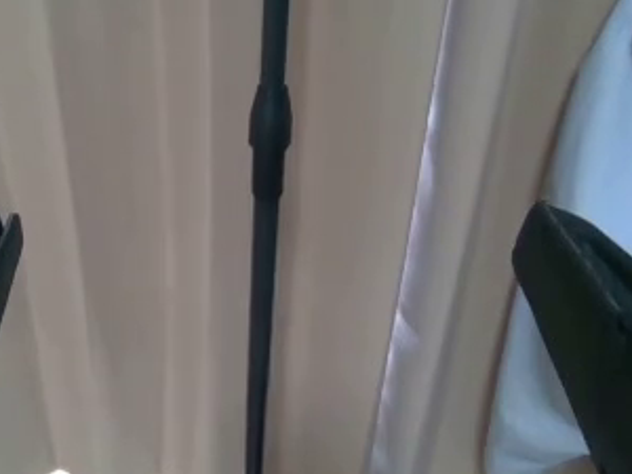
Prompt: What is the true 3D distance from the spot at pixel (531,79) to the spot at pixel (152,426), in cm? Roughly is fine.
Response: 70 cm

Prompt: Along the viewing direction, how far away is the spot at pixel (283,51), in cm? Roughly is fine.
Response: 51 cm

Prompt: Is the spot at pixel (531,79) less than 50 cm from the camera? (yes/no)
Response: no

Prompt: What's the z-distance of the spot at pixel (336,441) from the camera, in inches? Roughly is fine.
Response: 39 in

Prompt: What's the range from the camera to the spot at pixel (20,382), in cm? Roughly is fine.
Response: 98 cm

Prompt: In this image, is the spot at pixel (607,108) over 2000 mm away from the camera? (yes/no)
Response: no

